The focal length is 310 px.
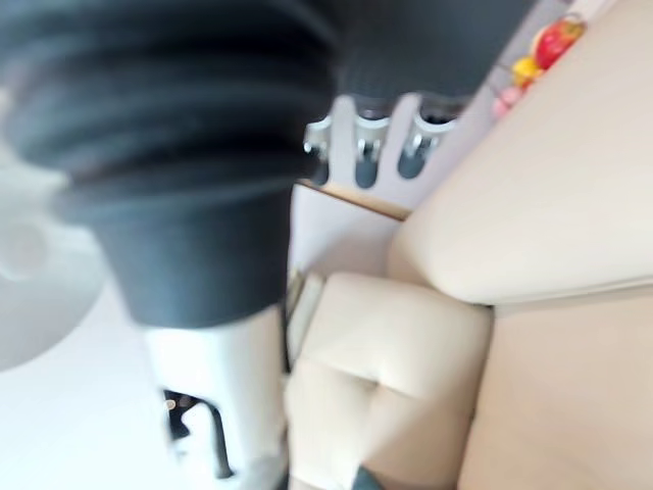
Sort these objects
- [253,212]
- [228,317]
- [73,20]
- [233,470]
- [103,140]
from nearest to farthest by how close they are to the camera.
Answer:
[73,20]
[103,140]
[253,212]
[228,317]
[233,470]

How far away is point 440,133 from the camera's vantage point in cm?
12.7

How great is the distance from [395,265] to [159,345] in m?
0.820

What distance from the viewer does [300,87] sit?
6.4 centimetres

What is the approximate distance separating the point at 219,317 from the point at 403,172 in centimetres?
12.0

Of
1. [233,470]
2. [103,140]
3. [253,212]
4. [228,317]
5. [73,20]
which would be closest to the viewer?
[73,20]

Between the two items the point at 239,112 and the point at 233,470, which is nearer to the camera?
the point at 239,112

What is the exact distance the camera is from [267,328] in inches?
5.82

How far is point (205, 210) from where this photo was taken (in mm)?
94

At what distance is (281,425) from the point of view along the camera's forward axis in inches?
7.31

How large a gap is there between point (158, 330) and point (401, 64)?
136 mm

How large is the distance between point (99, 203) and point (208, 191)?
2.7cm

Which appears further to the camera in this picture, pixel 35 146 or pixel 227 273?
pixel 227 273

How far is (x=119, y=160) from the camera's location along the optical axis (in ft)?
0.260

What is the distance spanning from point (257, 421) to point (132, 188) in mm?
141

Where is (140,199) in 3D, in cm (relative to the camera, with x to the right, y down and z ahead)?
(-4.8, -1.6, 8.4)

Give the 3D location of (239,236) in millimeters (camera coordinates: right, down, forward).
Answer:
(-25, -6, 95)

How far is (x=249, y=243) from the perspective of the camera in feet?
0.312

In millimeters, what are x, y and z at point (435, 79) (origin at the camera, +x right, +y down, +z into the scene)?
(29, -44, 76)

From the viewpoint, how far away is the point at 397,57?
6.9cm

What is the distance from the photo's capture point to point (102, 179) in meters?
0.072

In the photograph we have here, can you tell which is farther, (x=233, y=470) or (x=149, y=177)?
(x=233, y=470)
